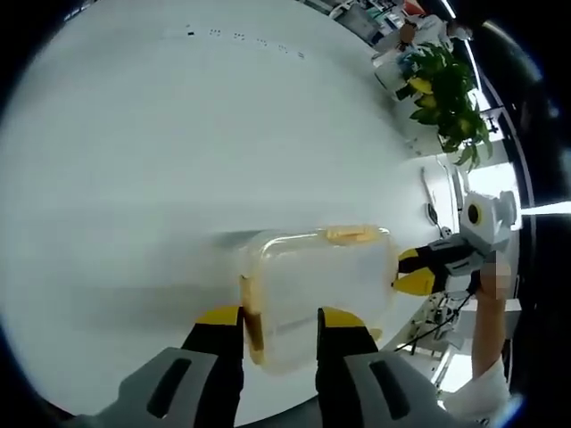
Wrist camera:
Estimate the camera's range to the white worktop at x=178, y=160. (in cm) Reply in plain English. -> Estimated at 14.6 cm.
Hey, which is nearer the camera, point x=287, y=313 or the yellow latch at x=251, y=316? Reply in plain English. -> The yellow latch at x=251, y=316 is closer to the camera.
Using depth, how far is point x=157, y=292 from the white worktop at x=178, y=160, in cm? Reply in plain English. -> Somewhere around 11.8 cm.
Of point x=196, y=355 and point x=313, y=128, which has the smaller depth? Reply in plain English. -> Point x=196, y=355 is nearer.
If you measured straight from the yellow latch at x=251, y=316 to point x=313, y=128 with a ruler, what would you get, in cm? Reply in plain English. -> approx 22.9 cm
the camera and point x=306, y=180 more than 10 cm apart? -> yep
